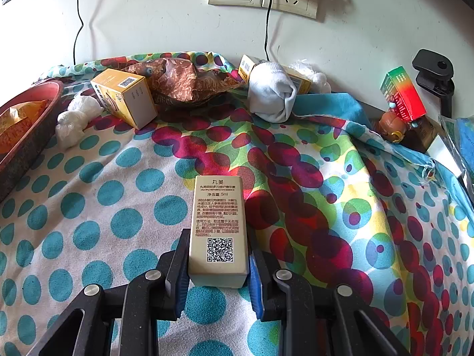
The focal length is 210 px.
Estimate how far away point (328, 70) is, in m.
0.313
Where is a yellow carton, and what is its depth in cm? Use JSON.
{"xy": [125, 97], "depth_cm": 16.7}
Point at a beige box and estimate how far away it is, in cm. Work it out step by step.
Location: (218, 221)
Edges: (191, 231), (246, 231)
Span in pixels = 246 − 191 = 55 px
Physical span ≈ 2.9 cm
Depth = focal length × physical span / span in pixels = 210 × 2.9 / 55 = 11.1 cm
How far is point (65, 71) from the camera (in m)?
0.271
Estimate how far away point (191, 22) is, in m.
0.275
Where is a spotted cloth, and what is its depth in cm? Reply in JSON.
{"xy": [91, 234], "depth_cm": 12.8}
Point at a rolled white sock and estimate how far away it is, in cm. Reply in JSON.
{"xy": [272, 97], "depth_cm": 20.0}
